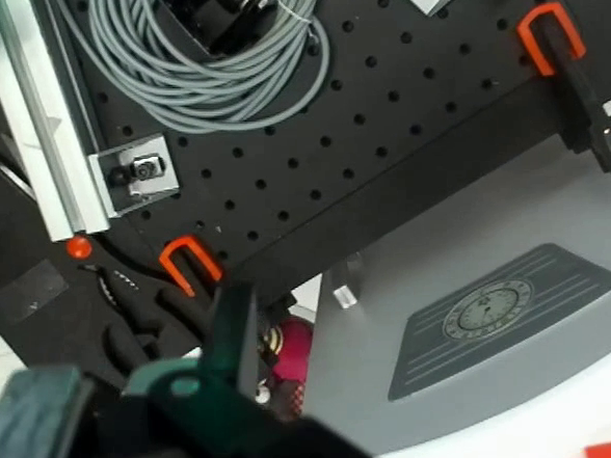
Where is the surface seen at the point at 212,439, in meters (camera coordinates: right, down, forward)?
(-0.012, 0.028, 0.102)

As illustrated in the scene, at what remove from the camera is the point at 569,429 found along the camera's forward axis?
0.402m

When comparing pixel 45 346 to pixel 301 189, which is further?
pixel 45 346

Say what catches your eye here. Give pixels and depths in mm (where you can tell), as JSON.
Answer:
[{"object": "coiled grey cable", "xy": [290, 77]}, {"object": "black pegboard table", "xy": [373, 61], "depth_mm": 467}]

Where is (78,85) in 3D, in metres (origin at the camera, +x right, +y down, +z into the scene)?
(-0.139, -0.088, 0.473)

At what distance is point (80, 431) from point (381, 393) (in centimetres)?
32.7

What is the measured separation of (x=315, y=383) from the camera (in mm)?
479

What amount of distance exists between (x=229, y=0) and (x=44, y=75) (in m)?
0.117

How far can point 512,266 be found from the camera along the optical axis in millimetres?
456

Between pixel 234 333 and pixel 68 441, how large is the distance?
3.8 centimetres

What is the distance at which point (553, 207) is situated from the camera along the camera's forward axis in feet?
1.636

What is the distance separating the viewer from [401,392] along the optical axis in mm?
407

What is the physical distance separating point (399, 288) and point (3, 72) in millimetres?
287

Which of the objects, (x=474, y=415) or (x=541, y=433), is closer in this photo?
(x=474, y=415)

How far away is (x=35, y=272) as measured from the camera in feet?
1.771

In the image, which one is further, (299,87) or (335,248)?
(335,248)

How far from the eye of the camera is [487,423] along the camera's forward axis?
345 millimetres

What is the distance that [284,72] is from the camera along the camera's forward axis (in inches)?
18.08
